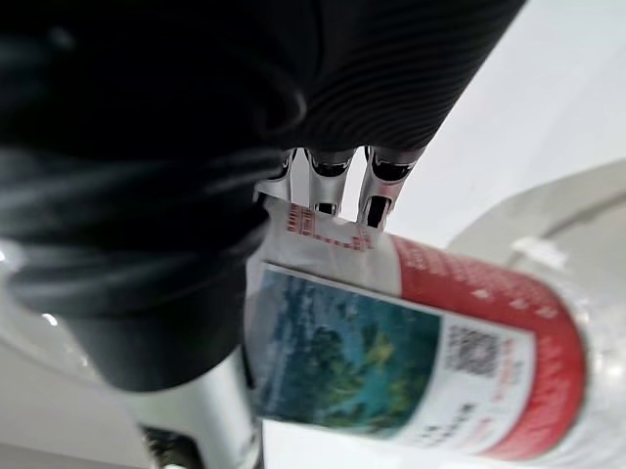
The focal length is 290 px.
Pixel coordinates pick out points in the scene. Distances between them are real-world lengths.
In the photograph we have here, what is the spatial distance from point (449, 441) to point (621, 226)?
4.37 inches

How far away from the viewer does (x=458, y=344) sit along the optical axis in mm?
81

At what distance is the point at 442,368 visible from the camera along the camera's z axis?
0.08 metres

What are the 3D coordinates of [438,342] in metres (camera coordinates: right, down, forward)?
(0.036, 0.026, 0.080)

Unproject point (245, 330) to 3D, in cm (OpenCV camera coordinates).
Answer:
(-1.5, 2.2, 7.6)

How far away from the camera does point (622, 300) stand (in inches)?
4.33

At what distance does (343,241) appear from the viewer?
0.09 metres

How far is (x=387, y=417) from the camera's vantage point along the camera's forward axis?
0.246ft

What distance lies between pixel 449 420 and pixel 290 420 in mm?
42

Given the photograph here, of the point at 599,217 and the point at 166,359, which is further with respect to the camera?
the point at 599,217

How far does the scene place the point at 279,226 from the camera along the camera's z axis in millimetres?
88

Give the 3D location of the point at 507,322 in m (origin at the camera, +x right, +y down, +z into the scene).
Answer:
(0.058, 0.022, 0.084)

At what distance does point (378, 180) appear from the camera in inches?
4.76

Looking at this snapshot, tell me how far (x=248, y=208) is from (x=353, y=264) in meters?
0.04

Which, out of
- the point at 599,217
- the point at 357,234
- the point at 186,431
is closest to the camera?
the point at 186,431

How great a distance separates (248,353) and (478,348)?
63 millimetres

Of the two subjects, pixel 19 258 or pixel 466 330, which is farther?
pixel 466 330

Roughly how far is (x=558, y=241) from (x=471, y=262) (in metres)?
0.07

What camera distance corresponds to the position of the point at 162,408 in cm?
6.3

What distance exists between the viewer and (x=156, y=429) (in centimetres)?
6.5

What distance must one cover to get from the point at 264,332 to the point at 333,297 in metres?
0.02

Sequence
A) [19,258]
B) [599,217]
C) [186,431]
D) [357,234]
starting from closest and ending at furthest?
[19,258], [186,431], [357,234], [599,217]

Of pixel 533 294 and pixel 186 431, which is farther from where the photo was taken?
pixel 533 294
